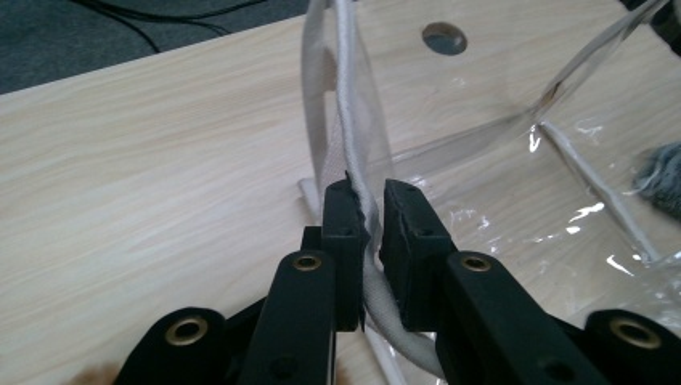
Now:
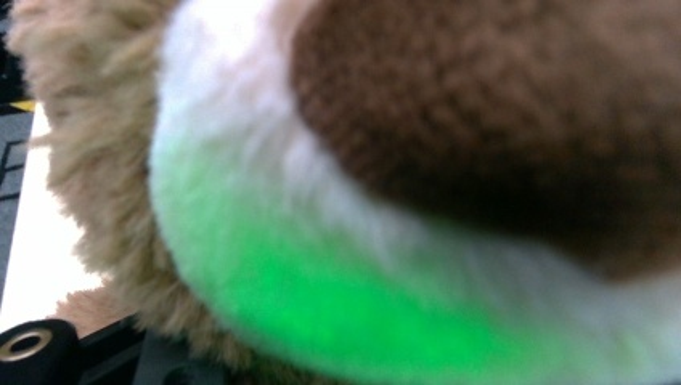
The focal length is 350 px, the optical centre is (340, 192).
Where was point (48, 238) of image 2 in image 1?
out of view
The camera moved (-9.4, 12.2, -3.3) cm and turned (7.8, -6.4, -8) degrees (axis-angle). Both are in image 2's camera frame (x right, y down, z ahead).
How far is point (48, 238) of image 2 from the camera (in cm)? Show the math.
Match in image 1: out of view, so can't triangulate
Depth by eye: about 22.7 cm
